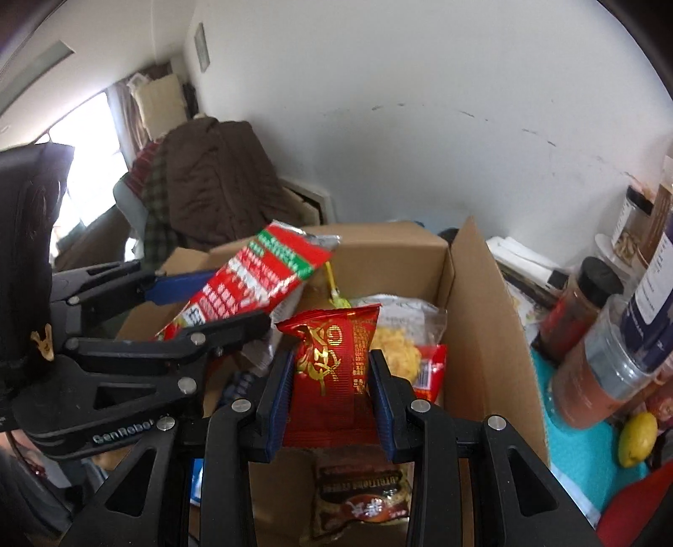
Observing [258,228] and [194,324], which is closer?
[194,324]

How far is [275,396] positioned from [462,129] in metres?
0.418

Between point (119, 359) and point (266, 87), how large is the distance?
100.0cm

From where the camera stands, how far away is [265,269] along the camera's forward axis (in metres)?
0.147

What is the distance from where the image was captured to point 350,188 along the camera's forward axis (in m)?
0.646

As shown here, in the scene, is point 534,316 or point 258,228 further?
point 258,228

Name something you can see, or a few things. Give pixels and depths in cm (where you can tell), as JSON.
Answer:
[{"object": "lemon", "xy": [639, 434]}, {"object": "open cardboard box", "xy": [484, 328], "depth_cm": 13.0}, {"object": "brown packet", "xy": [362, 501], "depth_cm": 11.6}, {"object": "teal mat", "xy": [568, 463]}]

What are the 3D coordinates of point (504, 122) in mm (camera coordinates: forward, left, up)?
(240, -235, 224)

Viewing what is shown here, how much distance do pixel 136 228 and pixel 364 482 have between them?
740 mm

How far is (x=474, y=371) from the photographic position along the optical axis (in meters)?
0.132

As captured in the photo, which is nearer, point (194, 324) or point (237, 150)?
point (194, 324)

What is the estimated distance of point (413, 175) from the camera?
445 millimetres

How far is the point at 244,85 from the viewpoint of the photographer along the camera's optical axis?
83.8 cm

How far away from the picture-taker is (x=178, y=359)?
3.35 inches

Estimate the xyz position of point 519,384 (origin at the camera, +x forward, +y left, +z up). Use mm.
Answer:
(88, -84, -44)

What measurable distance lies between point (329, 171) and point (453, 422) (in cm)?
72.2

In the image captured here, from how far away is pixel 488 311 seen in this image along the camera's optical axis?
12.9 centimetres

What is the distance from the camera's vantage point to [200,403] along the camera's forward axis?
0.078 meters
